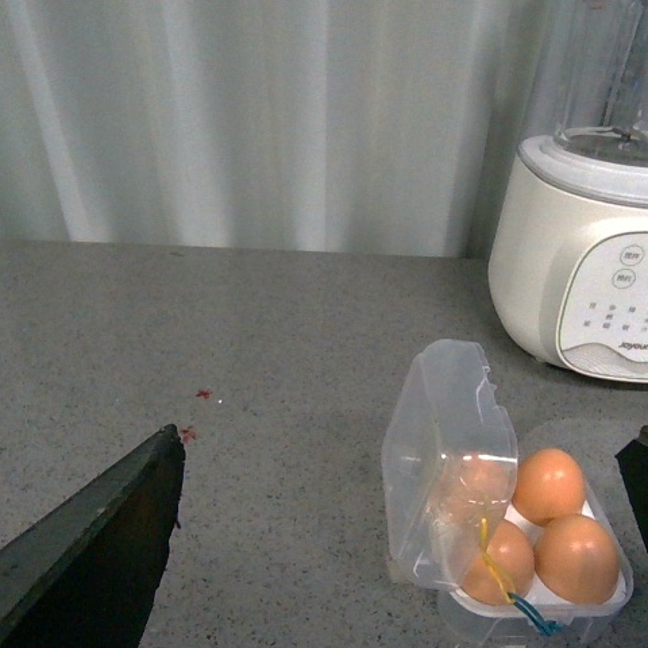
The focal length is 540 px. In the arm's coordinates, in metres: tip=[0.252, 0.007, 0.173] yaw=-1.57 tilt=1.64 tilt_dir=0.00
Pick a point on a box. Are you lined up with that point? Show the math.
Box: at (463, 614)
Where the gripper would land if lowered vertically: below the image
Error right in the image ~ 0.049 m
Error up in the image ~ 0.092 m
Image right, in the arm's axes = (cos(yaw), sin(yaw)) = (cos(-1.57), sin(-1.57)) = (0.001, -1.000)
Image up, in the arm's axes = (-sin(yaw), cos(yaw)) = (1.000, 0.001)
Move = error right * image right + error up * image up = 0.049 * (0.001, -1.000) + 0.092 * (1.000, 0.001) = (0.092, -0.049) m
New position = tip + move = (0.252, 0.007) + (0.092, -0.049) = (0.344, -0.042) m
Distance to move = sqrt(0.092**2 + (-0.049)**2) = 0.104 m
Lined up (within 0.02 m)? 0.104 >= 0.02, so no
